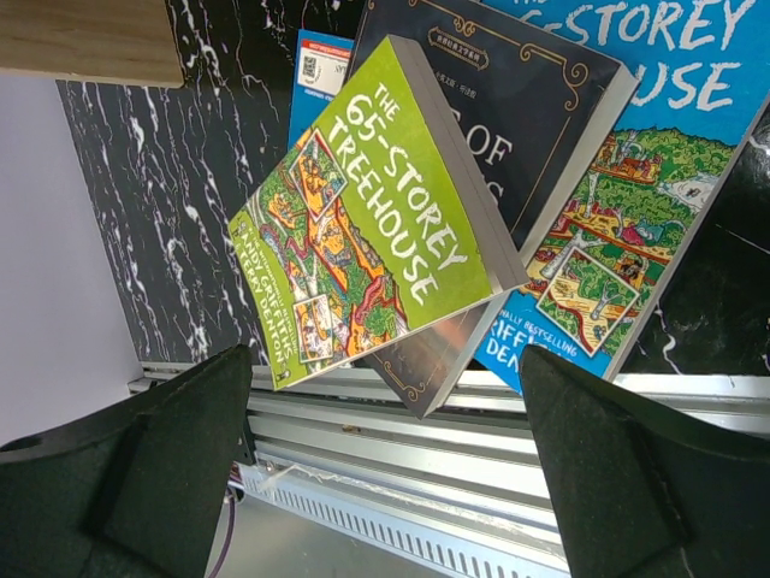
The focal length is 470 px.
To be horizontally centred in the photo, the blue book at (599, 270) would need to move left.
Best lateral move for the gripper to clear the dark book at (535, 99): left.
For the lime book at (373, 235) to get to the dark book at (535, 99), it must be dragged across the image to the right.
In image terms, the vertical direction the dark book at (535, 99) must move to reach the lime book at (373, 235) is down.
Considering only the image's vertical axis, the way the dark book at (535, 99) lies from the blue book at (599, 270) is up.
